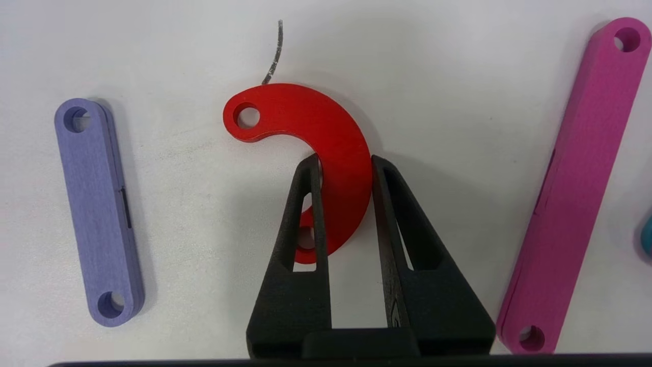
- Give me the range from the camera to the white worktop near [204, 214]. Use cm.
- It's 12.8 cm away.
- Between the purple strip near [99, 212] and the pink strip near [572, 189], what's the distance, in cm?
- Somewhere around 17.3 cm.
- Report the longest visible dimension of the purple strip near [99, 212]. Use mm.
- Best guess, 87 mm.
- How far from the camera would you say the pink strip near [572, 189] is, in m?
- The pink strip near [572, 189] sits about 0.115 m away.
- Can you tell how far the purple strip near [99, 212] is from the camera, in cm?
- Depth: 12.3 cm.
